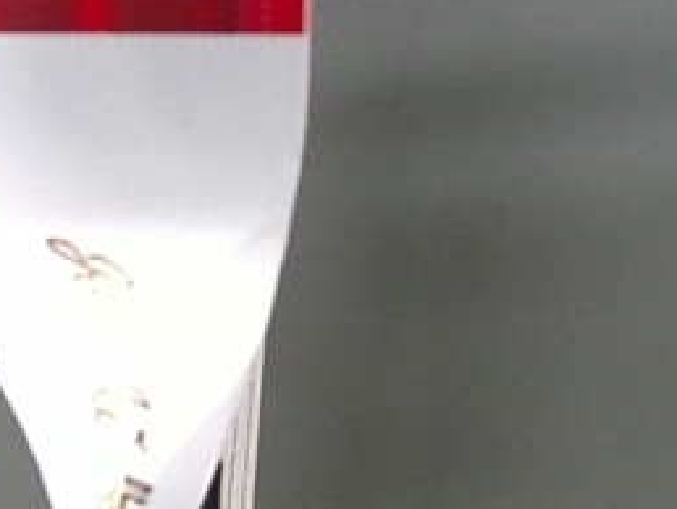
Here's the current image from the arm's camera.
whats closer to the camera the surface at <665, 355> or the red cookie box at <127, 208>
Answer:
the red cookie box at <127, 208>
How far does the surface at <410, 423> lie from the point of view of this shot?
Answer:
0.449 m
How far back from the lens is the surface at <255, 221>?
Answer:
0.116 m
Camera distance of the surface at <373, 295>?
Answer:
0.432 m
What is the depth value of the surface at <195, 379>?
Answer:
0.116 m
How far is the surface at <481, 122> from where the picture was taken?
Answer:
0.414 m
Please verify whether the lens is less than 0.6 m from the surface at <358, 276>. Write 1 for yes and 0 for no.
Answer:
1
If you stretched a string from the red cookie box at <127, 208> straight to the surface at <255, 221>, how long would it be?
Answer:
0.015 m
